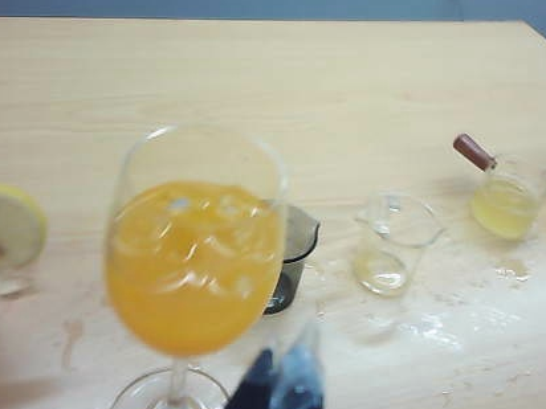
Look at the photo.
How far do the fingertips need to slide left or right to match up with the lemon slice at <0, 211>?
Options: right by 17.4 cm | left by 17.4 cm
left by 17.4 cm
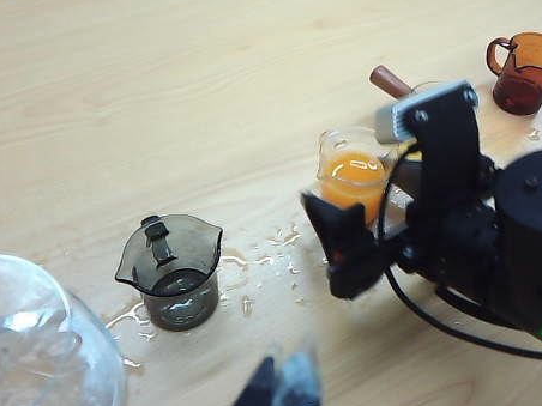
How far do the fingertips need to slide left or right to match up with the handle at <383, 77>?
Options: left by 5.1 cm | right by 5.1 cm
right by 5.1 cm
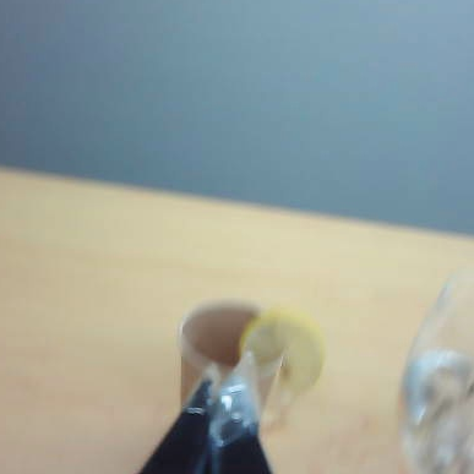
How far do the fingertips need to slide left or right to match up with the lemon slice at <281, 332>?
Right by 1.4 cm
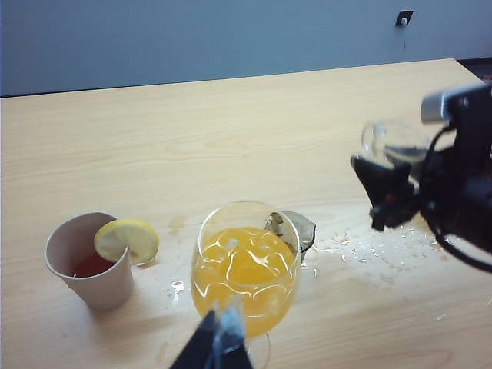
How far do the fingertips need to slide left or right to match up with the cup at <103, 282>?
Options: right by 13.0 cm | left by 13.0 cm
left by 13.0 cm
